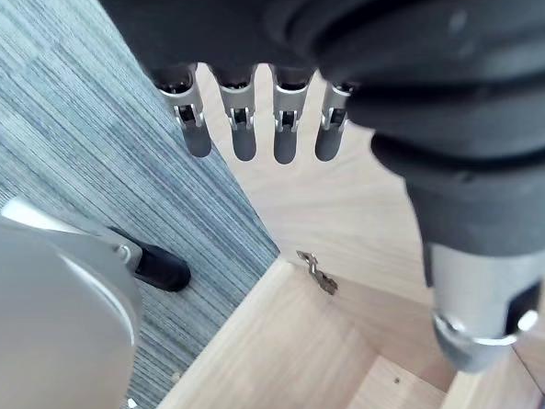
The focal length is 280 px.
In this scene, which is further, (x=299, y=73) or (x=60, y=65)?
(x=60, y=65)

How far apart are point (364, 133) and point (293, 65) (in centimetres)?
20.0

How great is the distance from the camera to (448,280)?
60 mm

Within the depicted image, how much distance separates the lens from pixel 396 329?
1.524 feet

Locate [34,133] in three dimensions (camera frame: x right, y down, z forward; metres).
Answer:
(-0.405, -0.121, 0.482)

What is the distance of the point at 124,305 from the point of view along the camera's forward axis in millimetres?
229

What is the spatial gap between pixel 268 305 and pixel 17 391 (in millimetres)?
469

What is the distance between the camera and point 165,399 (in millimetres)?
545

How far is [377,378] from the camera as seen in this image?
25.72 inches

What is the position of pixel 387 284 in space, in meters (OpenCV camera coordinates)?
(0.150, 0.104, 0.362)

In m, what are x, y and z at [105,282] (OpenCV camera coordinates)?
(-0.132, 0.062, 0.221)

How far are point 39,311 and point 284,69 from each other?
190 mm

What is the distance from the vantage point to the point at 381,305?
0.431 metres

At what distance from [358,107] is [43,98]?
0.618 m

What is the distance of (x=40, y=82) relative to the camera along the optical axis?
0.487 meters

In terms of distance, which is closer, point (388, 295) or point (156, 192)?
point (388, 295)

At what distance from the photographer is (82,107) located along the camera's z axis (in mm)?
511

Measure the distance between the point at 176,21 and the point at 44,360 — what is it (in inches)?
7.49

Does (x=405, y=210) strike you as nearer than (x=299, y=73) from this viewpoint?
No

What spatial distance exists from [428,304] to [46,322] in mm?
352

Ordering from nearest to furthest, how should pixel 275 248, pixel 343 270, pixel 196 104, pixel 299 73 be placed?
pixel 299 73
pixel 196 104
pixel 343 270
pixel 275 248

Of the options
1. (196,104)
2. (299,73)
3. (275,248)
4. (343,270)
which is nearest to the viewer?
(299,73)

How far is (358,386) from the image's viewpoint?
0.664m
